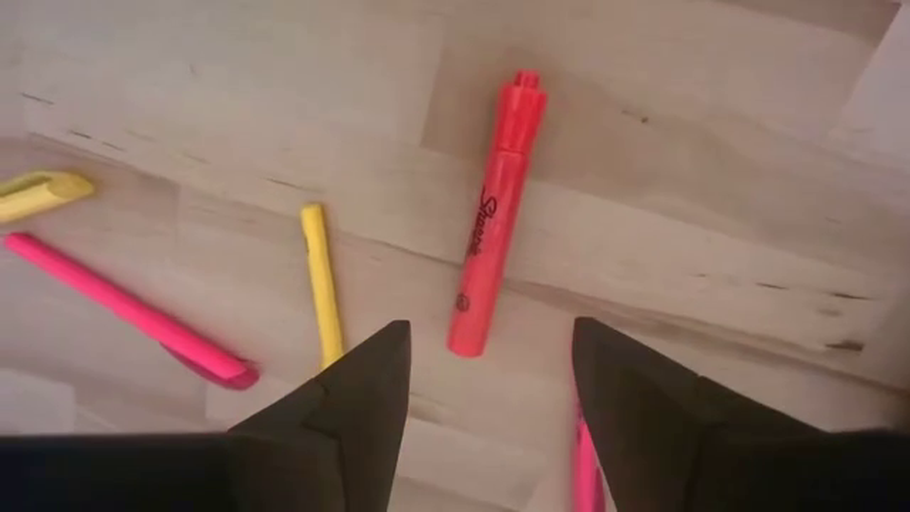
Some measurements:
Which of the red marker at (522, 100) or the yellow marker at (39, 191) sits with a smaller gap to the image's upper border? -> The red marker.
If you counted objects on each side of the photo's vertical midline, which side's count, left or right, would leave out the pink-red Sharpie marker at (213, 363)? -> Right.
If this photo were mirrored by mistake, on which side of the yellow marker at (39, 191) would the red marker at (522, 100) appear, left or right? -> Left.
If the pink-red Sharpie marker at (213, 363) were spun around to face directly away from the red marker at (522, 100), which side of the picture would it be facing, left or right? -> Left.
